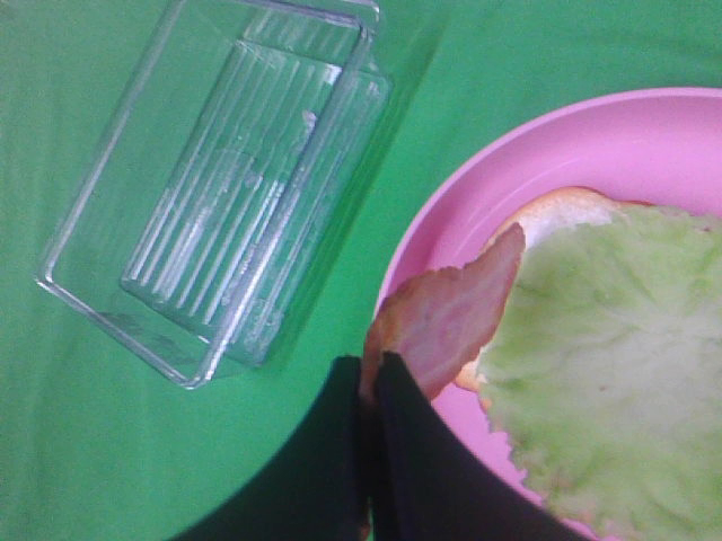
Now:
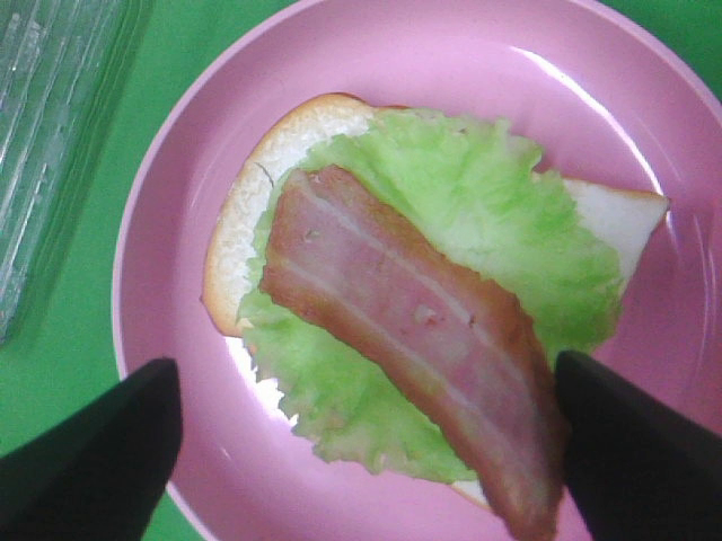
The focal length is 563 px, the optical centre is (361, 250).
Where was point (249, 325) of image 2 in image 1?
[487, 381]
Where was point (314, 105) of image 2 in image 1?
[556, 195]
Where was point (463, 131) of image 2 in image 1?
[707, 229]
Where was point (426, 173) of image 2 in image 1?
[667, 264]
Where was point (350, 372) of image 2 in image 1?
[580, 438]
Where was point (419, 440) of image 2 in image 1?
[646, 512]
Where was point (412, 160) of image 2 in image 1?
[653, 251]
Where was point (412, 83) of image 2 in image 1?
[648, 182]
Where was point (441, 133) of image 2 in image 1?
[684, 230]
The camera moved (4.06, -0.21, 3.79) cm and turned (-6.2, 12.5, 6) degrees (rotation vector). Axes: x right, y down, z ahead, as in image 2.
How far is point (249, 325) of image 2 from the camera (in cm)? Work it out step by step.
Match in image 1: (487, 381)
Lens distortion: small
With the camera's turn undone = (487, 381) rotated by (6.2, -12.5, -6) degrees = (370, 309)
Shift in x = 370 − 249 = 121 px
Pixels from centre = 370 − 361 = 9 px
Depth = (focal length × move right − pixels from centre × move ahead) / shift = (563 × 4.06 − 9 × 3.79) / 121 = (2285.78 − 34.11) / 121 = 2251.67 / 121 = 18.6 cm
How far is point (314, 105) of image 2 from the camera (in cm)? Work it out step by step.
Match in image 1: (556, 195)
Lens distortion: small
With the camera's turn undone = (556, 195) rotated by (6.2, -12.5, -6) degrees = (419, 123)
Shift in x = 419 − 314 = 105 px
Pixels from centre = 419 − 361 = 58 px
Depth = (focal length × move right − pixels from centre × move ahead) / shift = (563 × 4.06 − 58 × 3.79) / 105 = (2285.78 − 219.82) / 105 = 2065.96 / 105 = 19.7 cm
